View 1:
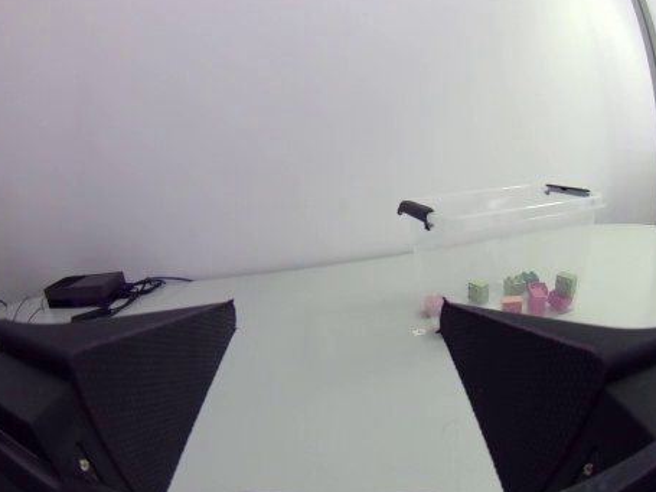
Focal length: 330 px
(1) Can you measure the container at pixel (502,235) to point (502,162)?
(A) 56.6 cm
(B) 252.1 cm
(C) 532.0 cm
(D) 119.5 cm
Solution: (A)
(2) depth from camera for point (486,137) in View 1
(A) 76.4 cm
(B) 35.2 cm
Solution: (A)
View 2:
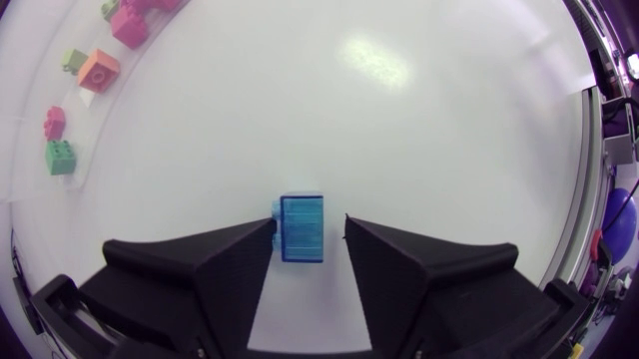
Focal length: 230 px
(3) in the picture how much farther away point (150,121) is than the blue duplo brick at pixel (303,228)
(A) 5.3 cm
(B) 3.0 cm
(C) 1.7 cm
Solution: (B)
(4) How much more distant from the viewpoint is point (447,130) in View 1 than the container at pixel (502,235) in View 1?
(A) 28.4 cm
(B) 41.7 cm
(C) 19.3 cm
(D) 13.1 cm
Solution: (B)
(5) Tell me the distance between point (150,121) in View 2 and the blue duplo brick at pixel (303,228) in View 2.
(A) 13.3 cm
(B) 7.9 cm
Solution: (A)
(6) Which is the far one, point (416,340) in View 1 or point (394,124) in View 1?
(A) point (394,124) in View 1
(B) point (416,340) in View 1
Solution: (A)
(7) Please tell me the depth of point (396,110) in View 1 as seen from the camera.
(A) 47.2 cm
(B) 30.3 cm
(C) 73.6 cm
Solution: (C)
